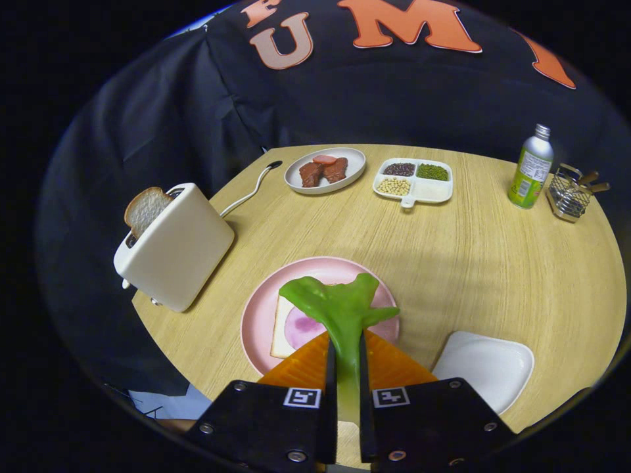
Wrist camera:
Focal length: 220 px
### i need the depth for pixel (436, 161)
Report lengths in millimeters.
about 407 mm

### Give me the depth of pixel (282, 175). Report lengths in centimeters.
about 59.2 cm

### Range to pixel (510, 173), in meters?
about 0.331 m

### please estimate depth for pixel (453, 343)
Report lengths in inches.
about 6.9 in

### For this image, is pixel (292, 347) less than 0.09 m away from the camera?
no

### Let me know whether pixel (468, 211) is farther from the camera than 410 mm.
no

